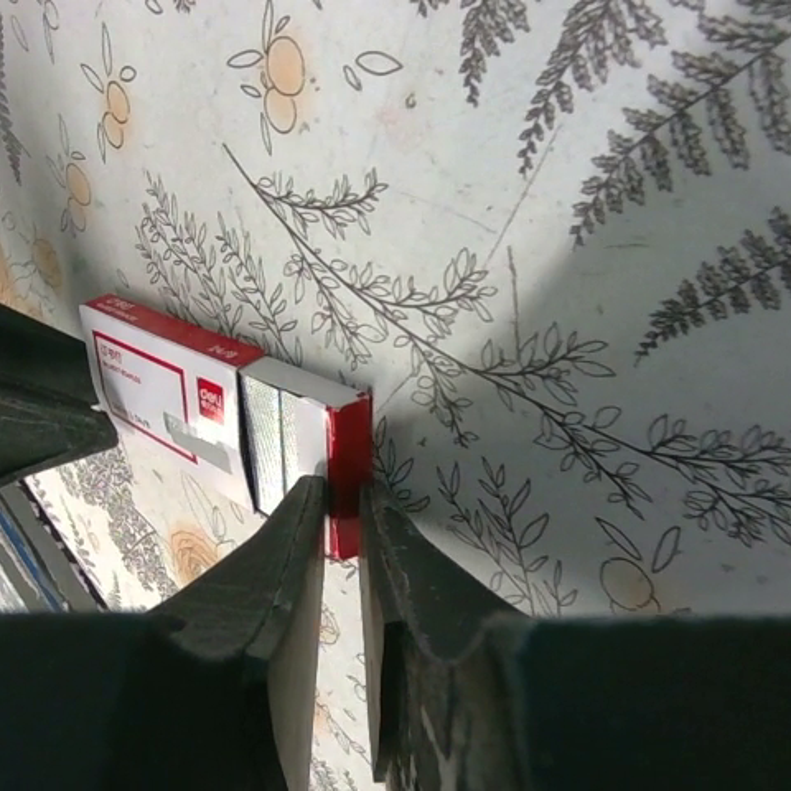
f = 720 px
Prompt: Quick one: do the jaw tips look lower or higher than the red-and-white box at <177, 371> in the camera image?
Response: lower

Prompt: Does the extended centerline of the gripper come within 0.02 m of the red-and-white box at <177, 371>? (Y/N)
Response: N

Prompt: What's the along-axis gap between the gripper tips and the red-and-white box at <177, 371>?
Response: around 3.4 cm

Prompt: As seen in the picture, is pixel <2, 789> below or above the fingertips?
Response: below

